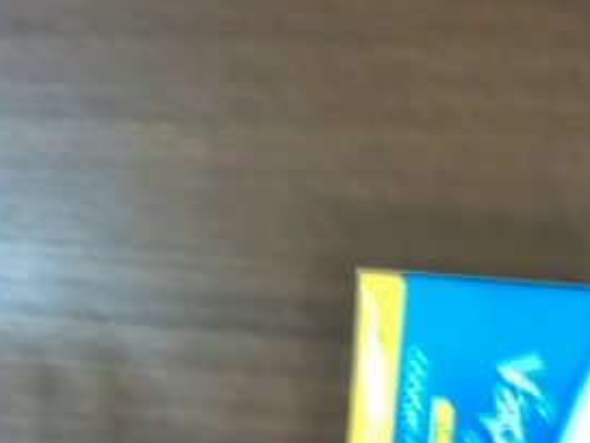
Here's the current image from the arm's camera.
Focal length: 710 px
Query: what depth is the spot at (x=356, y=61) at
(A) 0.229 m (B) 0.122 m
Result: A
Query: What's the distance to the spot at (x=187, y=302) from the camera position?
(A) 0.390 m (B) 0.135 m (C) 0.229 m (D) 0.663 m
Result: C
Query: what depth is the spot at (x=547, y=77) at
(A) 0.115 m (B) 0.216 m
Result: B
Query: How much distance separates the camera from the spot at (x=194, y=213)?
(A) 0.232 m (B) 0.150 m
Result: A
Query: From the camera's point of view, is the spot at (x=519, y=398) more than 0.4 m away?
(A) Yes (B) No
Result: B
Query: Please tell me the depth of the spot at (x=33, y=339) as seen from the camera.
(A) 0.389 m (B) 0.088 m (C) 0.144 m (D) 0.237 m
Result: D
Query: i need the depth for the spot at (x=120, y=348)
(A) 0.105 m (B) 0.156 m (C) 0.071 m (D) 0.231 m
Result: D
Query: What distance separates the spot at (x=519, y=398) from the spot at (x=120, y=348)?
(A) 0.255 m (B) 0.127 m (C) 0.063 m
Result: B
